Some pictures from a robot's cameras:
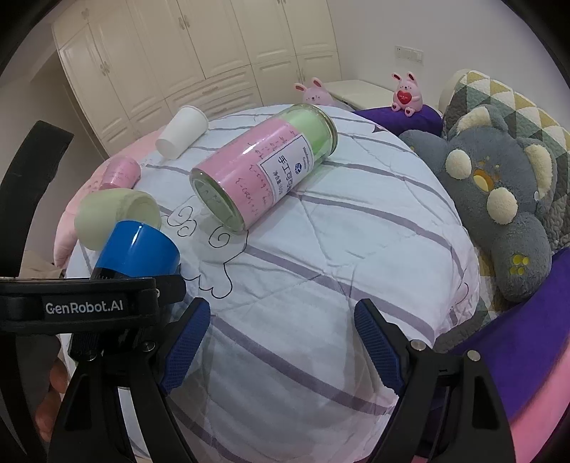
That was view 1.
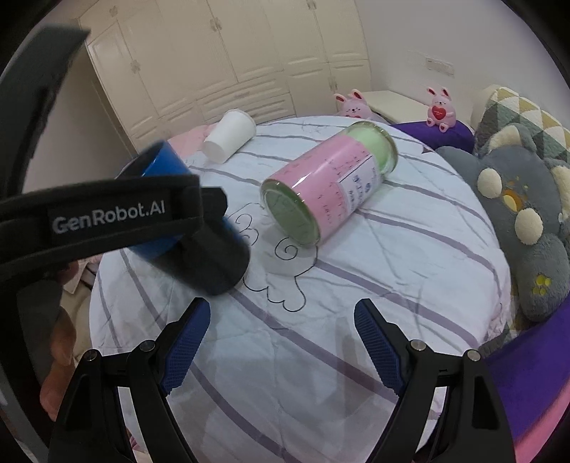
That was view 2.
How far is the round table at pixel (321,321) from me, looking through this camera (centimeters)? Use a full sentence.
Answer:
The camera is separated from the round table at pixel (321,321) by 13.9 cm.
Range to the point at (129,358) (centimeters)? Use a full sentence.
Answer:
The range from the camera to the point at (129,358) is 6.0 cm.
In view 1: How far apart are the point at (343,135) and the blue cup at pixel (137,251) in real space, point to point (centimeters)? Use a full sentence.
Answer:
The Euclidean distance from the point at (343,135) to the blue cup at pixel (137,251) measures 25.8 cm.
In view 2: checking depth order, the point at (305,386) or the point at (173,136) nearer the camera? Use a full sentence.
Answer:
Of the point at (305,386) and the point at (173,136), nearest the camera position is the point at (305,386).
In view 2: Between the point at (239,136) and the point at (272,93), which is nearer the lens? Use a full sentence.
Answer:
When the point at (272,93) and the point at (239,136) are compared by distance to the camera, the closer is the point at (239,136).
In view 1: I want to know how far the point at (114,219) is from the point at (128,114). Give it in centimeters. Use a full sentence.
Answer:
The 3D distance between the point at (114,219) and the point at (128,114) comes to 202.4 cm.
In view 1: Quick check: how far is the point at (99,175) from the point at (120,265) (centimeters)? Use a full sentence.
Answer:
The estimated distance from the point at (120,265) to the point at (99,175) is 139.6 cm.
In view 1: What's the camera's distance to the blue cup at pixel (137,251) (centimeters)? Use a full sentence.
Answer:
The blue cup at pixel (137,251) sits 12.2 cm from the camera.
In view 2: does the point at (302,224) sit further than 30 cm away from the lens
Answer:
No
